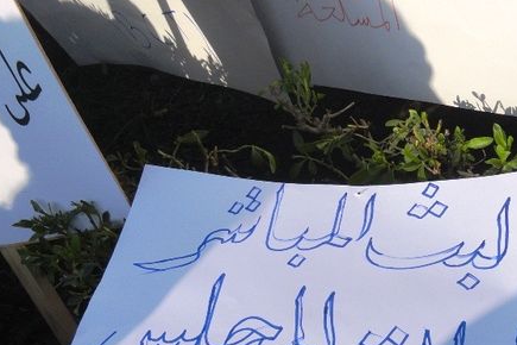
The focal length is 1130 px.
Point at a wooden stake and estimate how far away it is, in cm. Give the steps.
Position in the image: (43, 298)
Endpoints: (6, 246), (71, 342)
Span in pixels = √((71 − 6)² + (342 − 246)²) = 116 px
True span ≈ 10.7 cm
Distance from the camera = focal length × true span ÷ span in pixels = 1130 × 10.7 ÷ 116 = 104.2 cm
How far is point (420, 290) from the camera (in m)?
0.894
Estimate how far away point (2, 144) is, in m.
0.988
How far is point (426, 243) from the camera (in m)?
0.919
